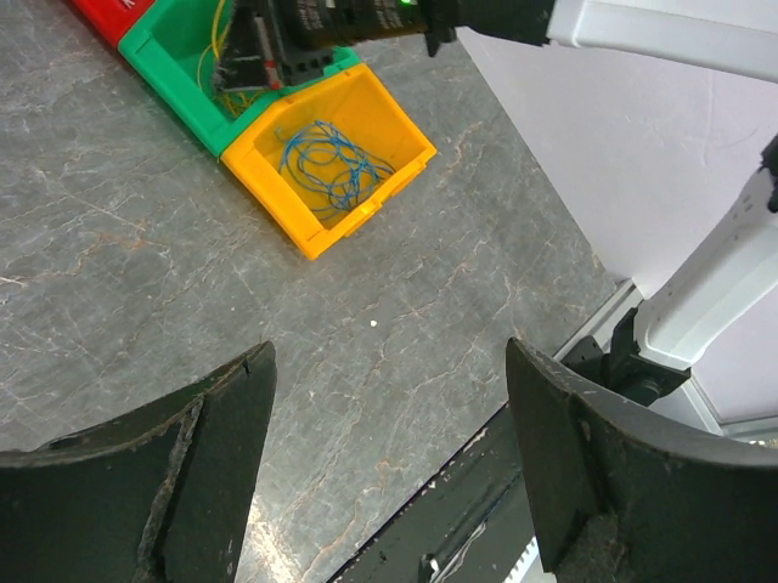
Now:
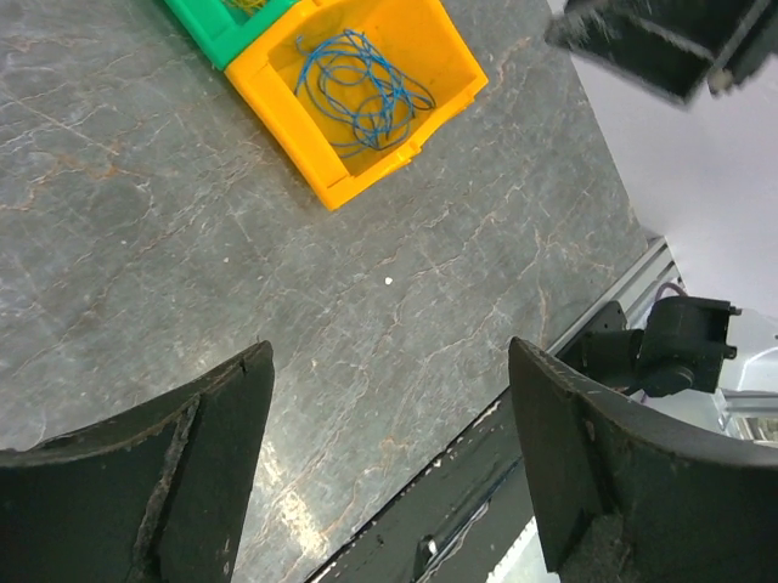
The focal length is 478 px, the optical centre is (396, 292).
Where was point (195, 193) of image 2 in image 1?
[206, 257]
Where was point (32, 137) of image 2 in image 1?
[80, 221]
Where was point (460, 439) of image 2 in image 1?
[452, 462]
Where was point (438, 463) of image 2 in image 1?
[432, 484]
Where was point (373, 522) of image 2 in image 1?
[375, 539]
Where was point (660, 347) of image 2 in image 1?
[624, 362]
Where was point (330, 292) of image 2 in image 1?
[322, 333]
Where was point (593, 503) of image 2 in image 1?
on the gripper
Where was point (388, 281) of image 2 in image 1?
[373, 323]
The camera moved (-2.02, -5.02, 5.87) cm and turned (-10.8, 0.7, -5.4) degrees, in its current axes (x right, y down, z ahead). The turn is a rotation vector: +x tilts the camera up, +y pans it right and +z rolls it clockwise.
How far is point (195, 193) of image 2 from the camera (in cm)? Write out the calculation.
Same point in image 1: (206, 257)
Lens distortion: small
Without the rotation = (206, 257) rotated by (10.8, -0.7, 5.4) degrees = (201, 145)
Parallax in y = 145 - 193 = -48 px
Pixels from centre = 145 - 292 = -147 px
Depth = (focal length * move down - pixels from centre * move ahead) / parallax = (478 * (-5.02) - (-147) * 5.87) / (-48) = (-2399.56 - (-862.89)) / (-48) = -1536.67 / (-48) = 32.0 cm
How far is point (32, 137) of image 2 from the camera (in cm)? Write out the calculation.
Same point in image 1: (80, 221)
Lens distortion: small
Without the rotation = (80, 221) rotated by (10.8, -0.7, 5.4) degrees = (67, 92)
Parallax in y = 92 - 137 = -45 px
Pixels from centre = 92 - 292 = -200 px
Depth = (focal length * move down - pixels from centre * move ahead) / parallax = (478 * (-5.02) - (-200) * 5.87) / (-45) = (-2399.56 - (-1174)) / (-45) = -1225.56 / (-45) = 27.2 cm
